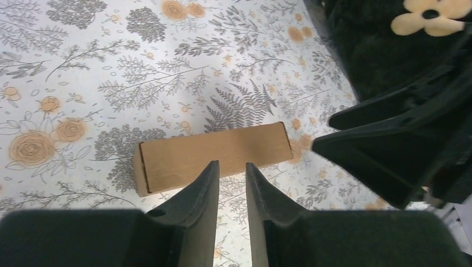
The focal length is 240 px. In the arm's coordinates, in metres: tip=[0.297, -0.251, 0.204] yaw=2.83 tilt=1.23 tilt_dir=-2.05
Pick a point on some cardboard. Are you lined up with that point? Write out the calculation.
Cardboard: pixel (171, 159)
Going straight down, the gripper lands at: (170, 192)
Offset right in the picture ~ -0.019 m
Offset up in the picture ~ 0.023 m
Picture right, in the arm's axes = (cos(yaw), sin(yaw)) = (cos(2.83), sin(2.83)) = (-0.952, 0.307)
Picture up, in the arm's axes = (-sin(yaw), cos(yaw)) = (-0.307, -0.952)
Move = offset right * picture right + offset up * picture up = -0.019 * (-0.952, 0.307) + 0.023 * (-0.307, -0.952) = (0.011, -0.028) m
Target = tip + move = (0.297, -0.251) + (0.011, -0.028) = (0.308, -0.279) m
Length of the move = sqrt(0.011**2 + (-0.028)**2) = 0.030 m
Lined up (within 0.02 m)? 0.030 >= 0.02, so no
